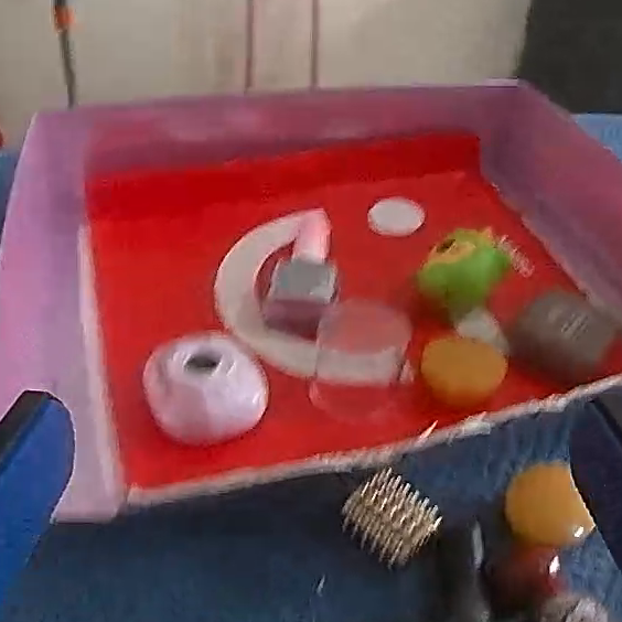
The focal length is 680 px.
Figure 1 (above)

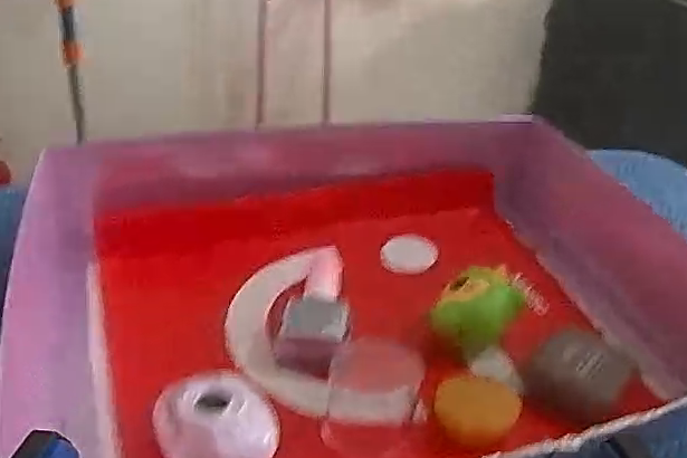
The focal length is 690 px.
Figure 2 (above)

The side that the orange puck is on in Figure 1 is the right.
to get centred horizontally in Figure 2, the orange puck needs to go left.
